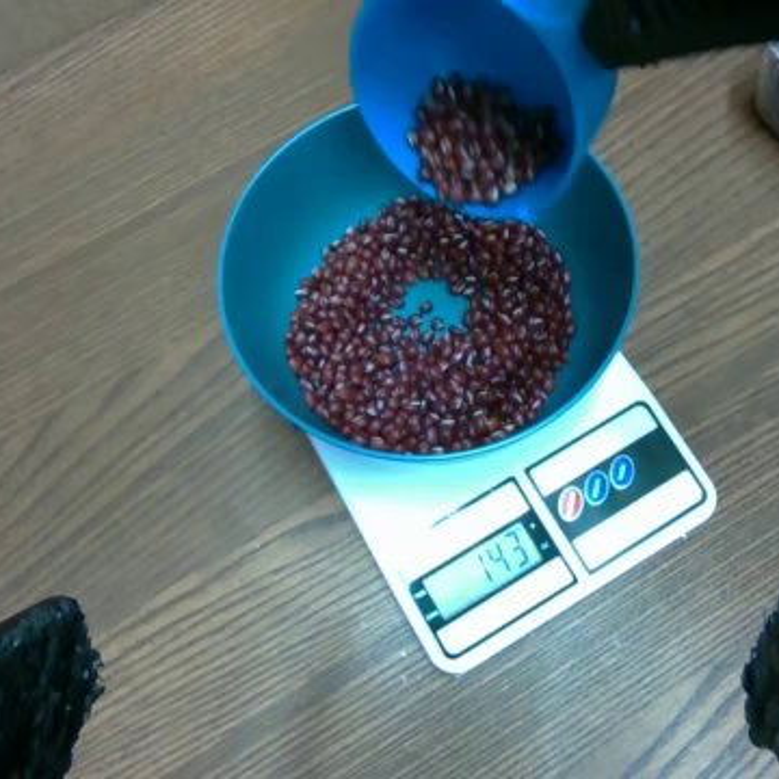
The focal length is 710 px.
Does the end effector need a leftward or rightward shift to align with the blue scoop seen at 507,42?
right
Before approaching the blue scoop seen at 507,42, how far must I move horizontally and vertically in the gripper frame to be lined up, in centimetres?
2.3 to the right, then 7.4 up
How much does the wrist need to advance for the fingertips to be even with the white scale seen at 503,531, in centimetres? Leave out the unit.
19.0
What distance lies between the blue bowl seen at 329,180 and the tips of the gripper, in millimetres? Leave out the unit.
270
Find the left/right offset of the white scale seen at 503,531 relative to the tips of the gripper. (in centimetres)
3.1 to the right
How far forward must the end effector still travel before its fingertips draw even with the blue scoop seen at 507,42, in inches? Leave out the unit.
6.8
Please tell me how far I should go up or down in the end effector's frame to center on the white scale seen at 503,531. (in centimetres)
12.7 down
